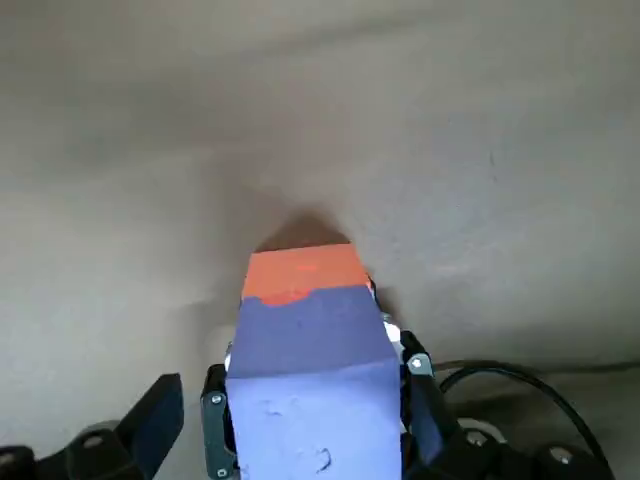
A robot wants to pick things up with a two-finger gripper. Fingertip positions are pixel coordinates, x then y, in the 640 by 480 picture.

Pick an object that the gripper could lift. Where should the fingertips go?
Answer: [[556, 427], [590, 407]]

